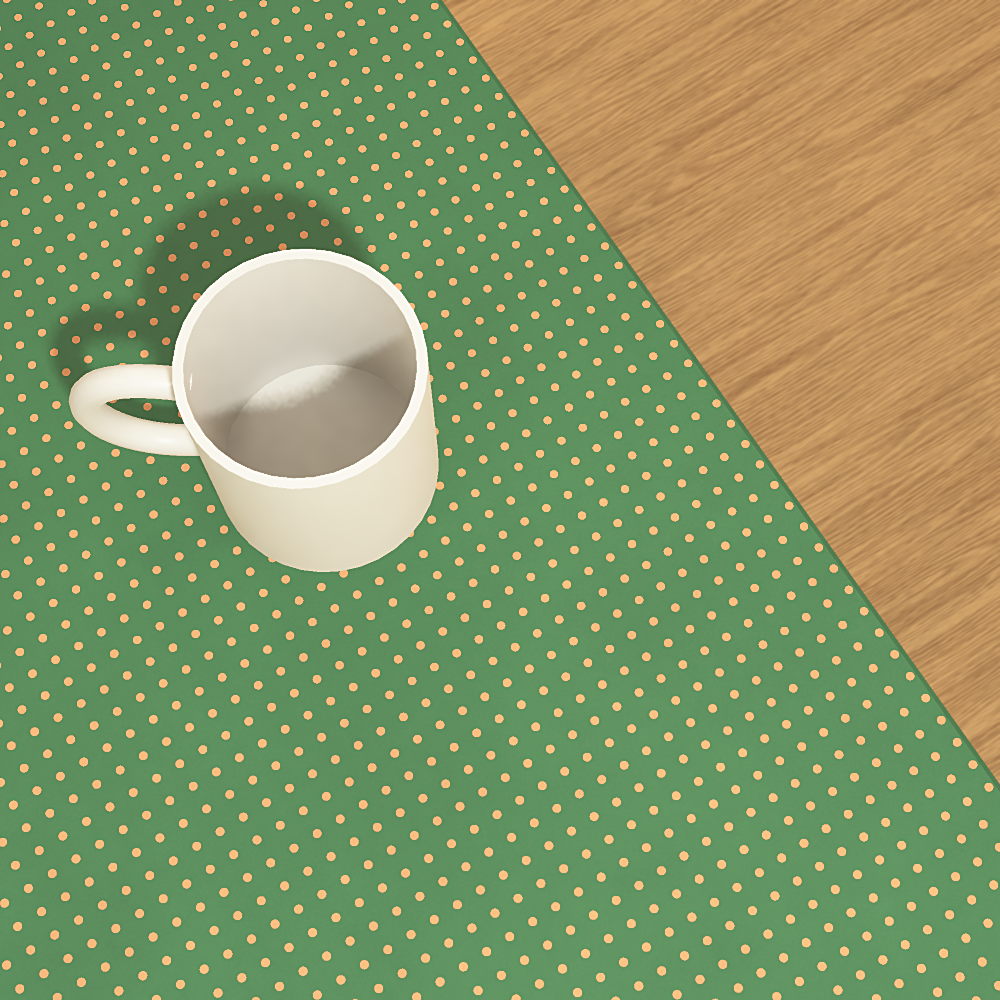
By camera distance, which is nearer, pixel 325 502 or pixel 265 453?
pixel 325 502

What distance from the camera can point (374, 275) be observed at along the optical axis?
0.578 metres

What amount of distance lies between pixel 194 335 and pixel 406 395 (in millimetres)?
95

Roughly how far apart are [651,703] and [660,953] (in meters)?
0.076

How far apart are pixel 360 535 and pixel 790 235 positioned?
97.6cm

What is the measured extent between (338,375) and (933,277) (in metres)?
0.948

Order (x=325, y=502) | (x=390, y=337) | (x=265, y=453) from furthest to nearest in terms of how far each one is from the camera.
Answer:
(x=265, y=453), (x=390, y=337), (x=325, y=502)

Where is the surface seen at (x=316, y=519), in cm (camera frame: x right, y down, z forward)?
(-5.3, 0.6, 58.9)

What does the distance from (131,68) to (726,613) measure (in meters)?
0.275

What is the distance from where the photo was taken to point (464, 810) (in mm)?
623

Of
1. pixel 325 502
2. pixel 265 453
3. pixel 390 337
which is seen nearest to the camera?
pixel 325 502

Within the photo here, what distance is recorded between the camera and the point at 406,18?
0.703 metres

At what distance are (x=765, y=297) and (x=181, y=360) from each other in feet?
3.267

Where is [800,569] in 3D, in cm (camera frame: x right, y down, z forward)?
(9.5, 2.2, 64.5)

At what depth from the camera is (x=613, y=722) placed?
0.631 m

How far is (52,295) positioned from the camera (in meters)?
0.673

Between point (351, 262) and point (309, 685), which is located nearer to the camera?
point (351, 262)

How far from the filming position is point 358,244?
678 mm

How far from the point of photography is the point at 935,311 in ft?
4.967

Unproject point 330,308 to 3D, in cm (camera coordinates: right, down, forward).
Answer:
(-5.1, -5.8, 61.4)

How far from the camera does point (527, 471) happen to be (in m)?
0.655

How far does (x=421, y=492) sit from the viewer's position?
62.8cm
